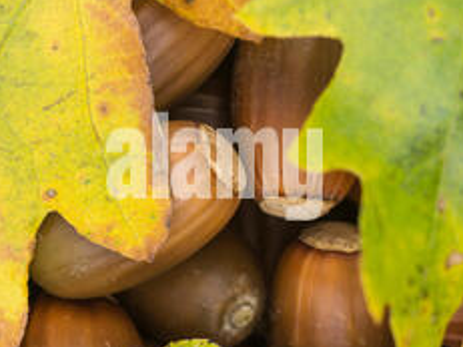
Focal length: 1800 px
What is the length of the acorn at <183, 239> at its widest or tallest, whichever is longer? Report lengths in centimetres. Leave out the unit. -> 2.7
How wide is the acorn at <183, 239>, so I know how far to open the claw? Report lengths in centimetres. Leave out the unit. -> 1.5
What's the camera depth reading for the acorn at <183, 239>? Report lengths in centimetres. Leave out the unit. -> 20.9
